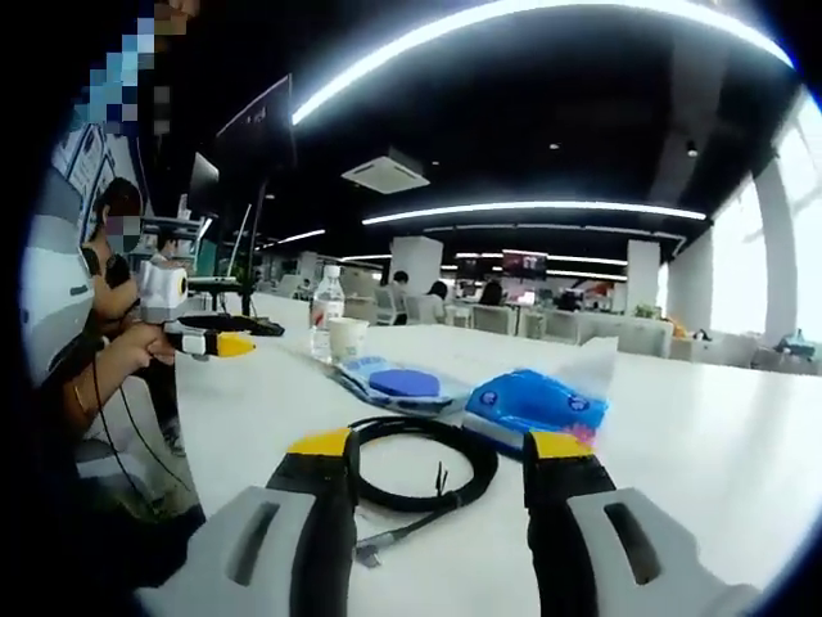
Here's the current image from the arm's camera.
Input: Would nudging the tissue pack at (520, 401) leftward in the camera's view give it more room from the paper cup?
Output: no
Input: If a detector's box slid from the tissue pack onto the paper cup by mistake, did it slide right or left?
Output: left
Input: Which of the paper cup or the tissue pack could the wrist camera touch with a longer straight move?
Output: the paper cup
